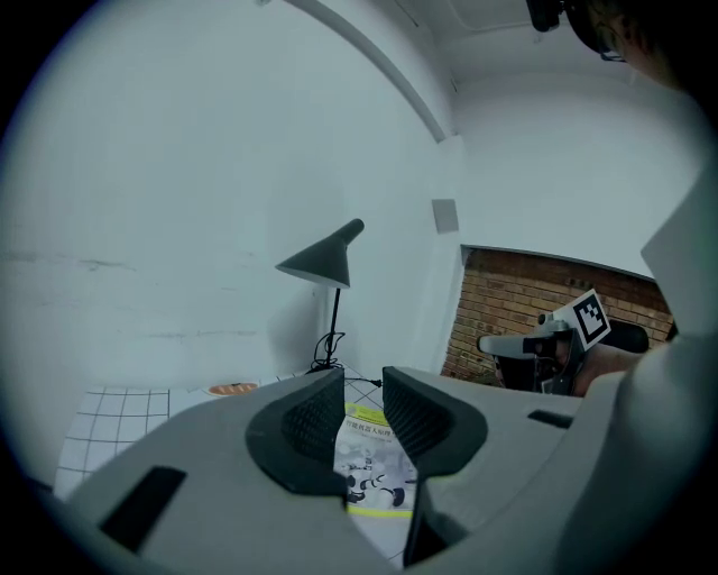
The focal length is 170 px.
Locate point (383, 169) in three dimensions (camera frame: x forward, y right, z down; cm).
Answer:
(63.4, 9.7, -49.3)

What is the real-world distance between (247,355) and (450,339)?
1265 millimetres

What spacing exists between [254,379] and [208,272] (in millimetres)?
318

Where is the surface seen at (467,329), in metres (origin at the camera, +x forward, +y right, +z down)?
(1.078, 0.767, 0.319)

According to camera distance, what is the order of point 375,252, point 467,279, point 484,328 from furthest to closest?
point 467,279 → point 484,328 → point 375,252

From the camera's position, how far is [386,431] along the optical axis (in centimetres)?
32.2

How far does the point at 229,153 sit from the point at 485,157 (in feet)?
4.77

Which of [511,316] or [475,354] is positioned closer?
[511,316]

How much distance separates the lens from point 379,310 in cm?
76.9

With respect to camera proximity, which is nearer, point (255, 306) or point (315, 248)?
point (315, 248)

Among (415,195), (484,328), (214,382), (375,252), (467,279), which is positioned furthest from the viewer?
(467,279)

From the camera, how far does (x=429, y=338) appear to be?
1.06 m

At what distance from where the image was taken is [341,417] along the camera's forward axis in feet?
0.31

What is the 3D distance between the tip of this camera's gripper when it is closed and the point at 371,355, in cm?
73.9

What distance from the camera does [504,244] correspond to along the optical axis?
0.83 m

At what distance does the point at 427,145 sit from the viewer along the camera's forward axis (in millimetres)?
862

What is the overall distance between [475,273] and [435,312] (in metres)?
0.42

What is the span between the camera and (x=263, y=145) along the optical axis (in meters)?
0.32

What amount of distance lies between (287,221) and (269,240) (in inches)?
2.84

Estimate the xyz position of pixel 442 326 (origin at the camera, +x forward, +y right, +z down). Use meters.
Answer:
(1.041, 0.545, 0.272)

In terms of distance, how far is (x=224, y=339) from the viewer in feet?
1.16

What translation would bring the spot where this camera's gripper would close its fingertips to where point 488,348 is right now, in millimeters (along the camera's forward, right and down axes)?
(83, 169, 34)

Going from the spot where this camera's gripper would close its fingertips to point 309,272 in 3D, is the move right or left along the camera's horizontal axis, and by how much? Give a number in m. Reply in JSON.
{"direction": "left", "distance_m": 0.082}

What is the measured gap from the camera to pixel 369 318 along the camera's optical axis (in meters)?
0.73

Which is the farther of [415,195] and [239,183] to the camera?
[415,195]

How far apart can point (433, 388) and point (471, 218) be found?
1.24 m

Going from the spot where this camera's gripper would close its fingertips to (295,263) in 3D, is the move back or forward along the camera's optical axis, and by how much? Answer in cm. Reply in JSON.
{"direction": "forward", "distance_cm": 13.8}
